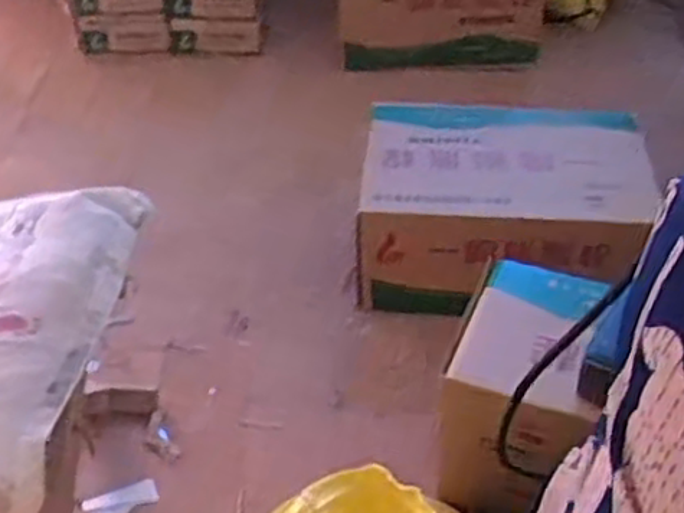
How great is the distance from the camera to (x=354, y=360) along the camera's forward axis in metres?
1.230

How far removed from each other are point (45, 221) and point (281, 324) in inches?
16.88

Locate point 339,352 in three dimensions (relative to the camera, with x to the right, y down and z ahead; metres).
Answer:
(-0.004, 0.133, 1.241)

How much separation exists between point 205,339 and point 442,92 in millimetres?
1026

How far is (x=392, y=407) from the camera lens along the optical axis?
3.733ft

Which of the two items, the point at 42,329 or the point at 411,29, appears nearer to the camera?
the point at 42,329

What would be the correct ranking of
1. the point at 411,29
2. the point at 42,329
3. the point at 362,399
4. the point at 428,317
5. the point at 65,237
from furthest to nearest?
1. the point at 411,29
2. the point at 428,317
3. the point at 362,399
4. the point at 65,237
5. the point at 42,329

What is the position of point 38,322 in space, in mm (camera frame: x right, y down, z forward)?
(-278, 60, 821)

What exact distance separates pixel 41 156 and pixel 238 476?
82.8 centimetres

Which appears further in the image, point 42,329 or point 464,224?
point 464,224

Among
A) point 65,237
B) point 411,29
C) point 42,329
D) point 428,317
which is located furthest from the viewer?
point 411,29

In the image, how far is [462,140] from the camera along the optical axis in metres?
1.303

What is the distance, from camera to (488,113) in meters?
1.378

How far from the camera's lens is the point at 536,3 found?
6.432ft

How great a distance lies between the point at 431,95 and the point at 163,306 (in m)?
1.019

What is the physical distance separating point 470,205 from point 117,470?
0.559 metres

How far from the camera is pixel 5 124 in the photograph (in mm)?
1747

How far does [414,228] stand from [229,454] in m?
0.374

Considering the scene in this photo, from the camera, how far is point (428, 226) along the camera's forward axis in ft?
3.879

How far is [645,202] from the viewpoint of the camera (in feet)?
3.880

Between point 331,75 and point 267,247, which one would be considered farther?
point 331,75

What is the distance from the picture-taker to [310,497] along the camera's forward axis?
0.730 metres

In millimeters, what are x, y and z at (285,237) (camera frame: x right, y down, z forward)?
(-83, -29, 1329)
